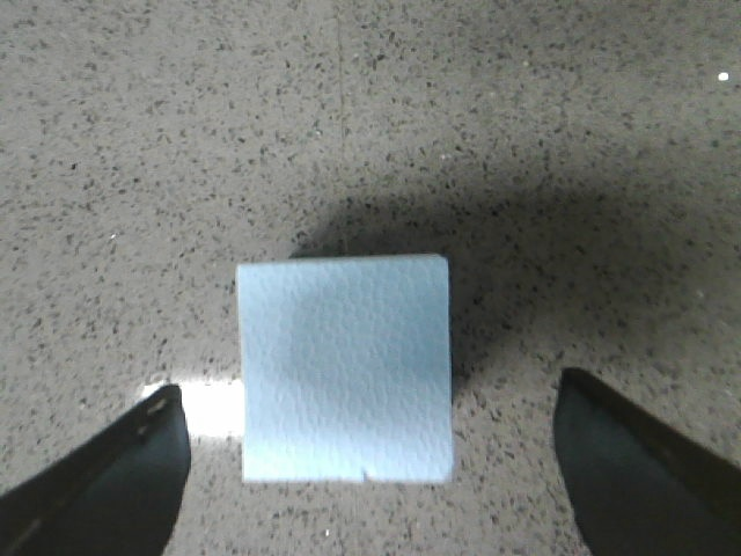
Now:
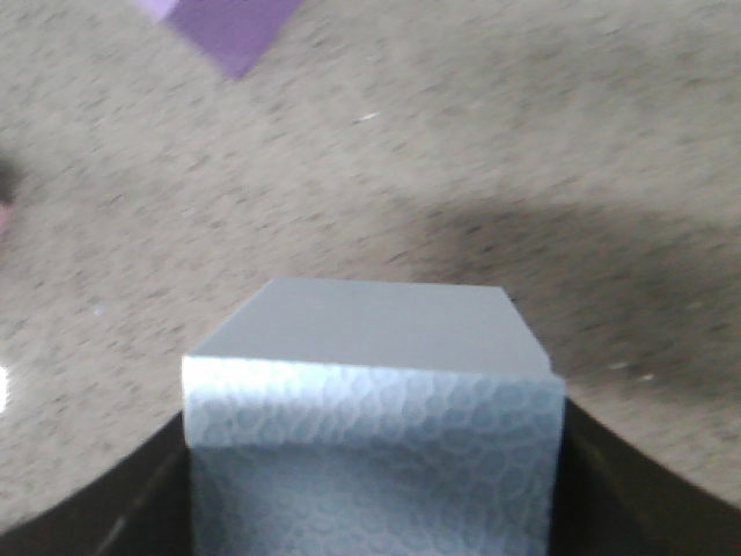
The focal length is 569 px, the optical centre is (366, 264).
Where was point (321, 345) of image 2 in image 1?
moved
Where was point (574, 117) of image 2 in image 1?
[149, 46]
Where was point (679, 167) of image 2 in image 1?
[249, 86]
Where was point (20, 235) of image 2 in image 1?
out of view
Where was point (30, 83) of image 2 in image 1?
out of view
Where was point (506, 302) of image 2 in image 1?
moved
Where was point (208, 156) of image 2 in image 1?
out of view
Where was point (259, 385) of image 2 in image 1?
moved
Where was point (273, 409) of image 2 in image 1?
moved
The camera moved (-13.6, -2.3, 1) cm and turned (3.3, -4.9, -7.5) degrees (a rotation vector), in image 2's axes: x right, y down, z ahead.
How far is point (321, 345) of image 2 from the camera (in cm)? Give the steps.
In image 1: it moved, so can't triangulate
Depth ≈ 9.9 cm
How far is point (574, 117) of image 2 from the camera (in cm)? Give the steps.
In image 1: (149, 46)
Lens distortion: small
With the camera's turn undone = (149, 46) rotated by (-3.3, 4.9, 7.5) degrees = (233, 66)
Parallax in x = 233 − 574 = -341 px
Pixels from centre = 233 − 366 = -133 px
Depth = (focal length × move right − pixels from centre × move ahead) ÷ parallax = (569 × (-13.6) − (-133) × 1) ÷ (-341) = (-7738.4 − (-133)) ÷ (-341) = -7605.4 ÷ (-341) = 22.3 cm
